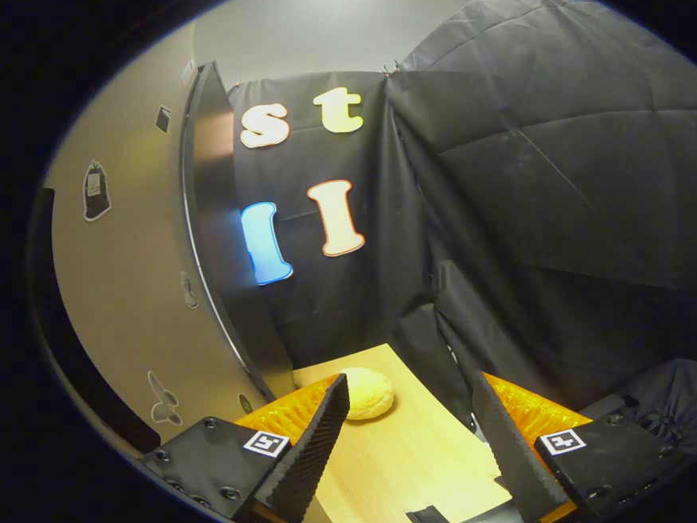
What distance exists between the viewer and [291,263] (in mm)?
914

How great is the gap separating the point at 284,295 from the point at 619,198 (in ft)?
3.237

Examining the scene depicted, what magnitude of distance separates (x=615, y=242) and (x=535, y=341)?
43.1 cm

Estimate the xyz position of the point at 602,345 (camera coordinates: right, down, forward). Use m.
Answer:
(0.543, 0.214, 0.315)

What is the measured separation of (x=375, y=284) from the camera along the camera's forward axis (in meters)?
1.055

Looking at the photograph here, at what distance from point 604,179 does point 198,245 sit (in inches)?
24.30

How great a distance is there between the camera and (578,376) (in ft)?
1.271

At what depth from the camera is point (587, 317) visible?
0.349 meters

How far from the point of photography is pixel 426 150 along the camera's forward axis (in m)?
0.837

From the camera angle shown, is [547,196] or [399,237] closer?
[547,196]

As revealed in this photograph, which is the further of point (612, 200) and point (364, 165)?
point (364, 165)

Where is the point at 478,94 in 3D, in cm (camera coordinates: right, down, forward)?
(28.4, -48.4, 44.1)

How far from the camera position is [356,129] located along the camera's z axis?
97.3cm

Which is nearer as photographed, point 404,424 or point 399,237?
point 404,424

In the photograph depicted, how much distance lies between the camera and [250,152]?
81.9 cm

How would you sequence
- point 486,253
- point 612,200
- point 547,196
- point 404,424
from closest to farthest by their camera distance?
point 612,200 < point 547,196 < point 404,424 < point 486,253

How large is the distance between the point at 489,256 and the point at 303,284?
0.656 m

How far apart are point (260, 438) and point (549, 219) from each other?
1.842 ft

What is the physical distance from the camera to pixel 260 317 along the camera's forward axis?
0.536 metres

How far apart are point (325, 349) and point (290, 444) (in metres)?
0.972

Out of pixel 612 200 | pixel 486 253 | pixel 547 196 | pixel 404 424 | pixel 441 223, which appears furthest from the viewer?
pixel 441 223

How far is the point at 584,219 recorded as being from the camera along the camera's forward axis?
0.296 metres

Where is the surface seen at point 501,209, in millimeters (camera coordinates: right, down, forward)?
(361, -148, 519)
